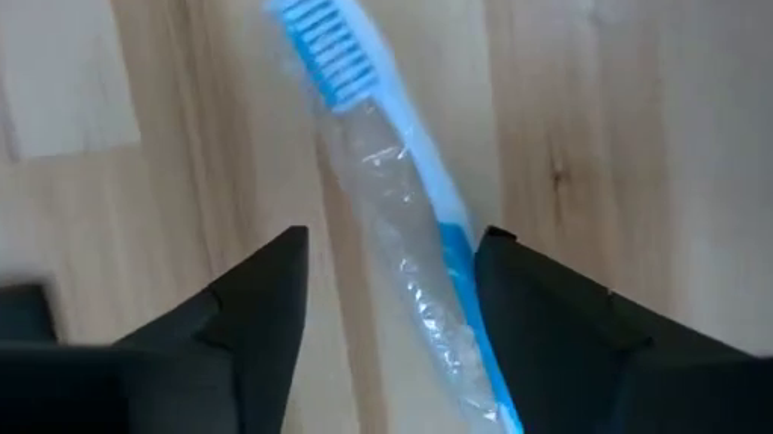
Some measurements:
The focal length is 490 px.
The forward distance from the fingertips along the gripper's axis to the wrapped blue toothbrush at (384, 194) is 1.5 cm.
